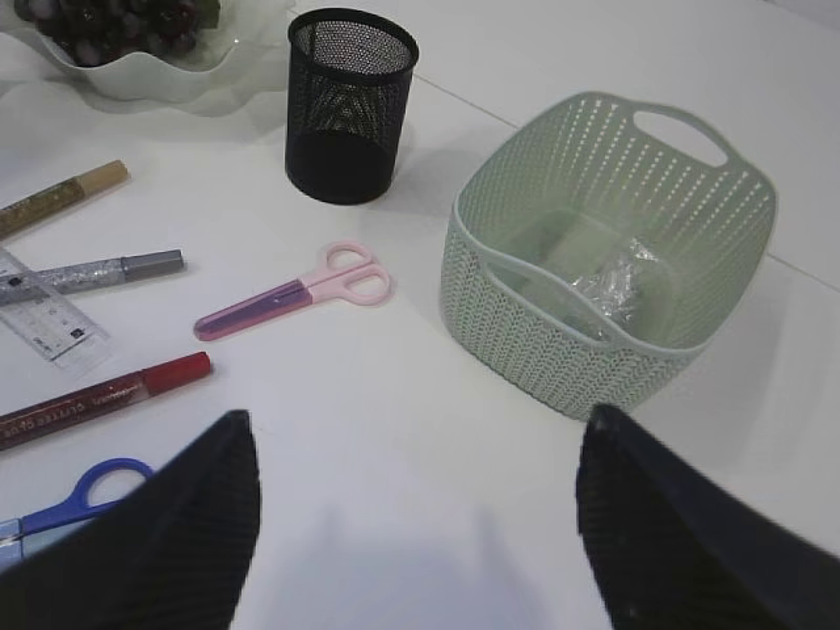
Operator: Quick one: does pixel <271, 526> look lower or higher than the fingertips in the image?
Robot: lower
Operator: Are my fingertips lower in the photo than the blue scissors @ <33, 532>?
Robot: no
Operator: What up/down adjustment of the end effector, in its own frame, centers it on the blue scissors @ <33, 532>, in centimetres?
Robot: 13.0 centimeters down
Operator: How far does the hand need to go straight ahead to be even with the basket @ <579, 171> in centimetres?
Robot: 37.0 centimeters
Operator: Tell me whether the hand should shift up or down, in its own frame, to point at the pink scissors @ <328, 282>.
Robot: down
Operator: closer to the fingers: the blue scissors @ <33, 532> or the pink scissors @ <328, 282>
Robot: the blue scissors
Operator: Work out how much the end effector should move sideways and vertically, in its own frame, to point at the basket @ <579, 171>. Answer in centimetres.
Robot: 12.9 centimeters right / 4.5 centimeters down
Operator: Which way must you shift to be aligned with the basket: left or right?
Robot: right
